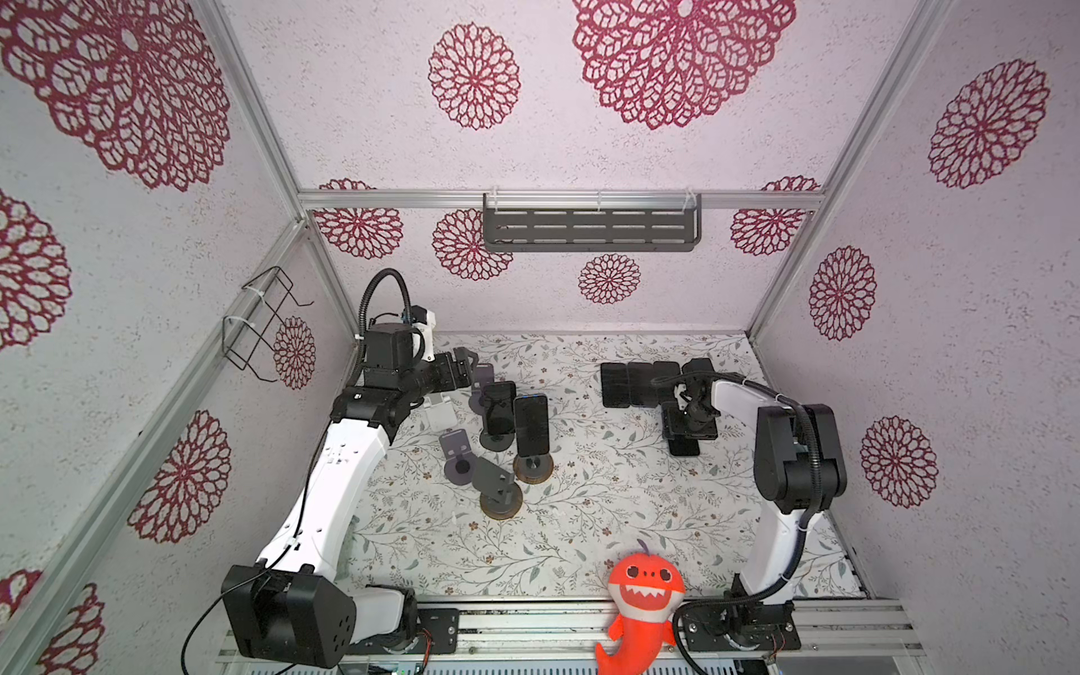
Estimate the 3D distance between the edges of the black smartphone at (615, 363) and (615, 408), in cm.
14.2
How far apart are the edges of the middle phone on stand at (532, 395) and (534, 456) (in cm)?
14.3
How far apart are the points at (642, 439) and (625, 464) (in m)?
0.09
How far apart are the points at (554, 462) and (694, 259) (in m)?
0.64
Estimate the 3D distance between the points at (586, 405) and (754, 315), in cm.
59.4
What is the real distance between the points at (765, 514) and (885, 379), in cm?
45.7
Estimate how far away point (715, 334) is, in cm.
124.8
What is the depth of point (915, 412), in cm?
76.0
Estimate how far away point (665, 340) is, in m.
1.24
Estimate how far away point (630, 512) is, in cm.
90.1
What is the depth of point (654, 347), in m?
1.21
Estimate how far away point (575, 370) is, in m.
1.16
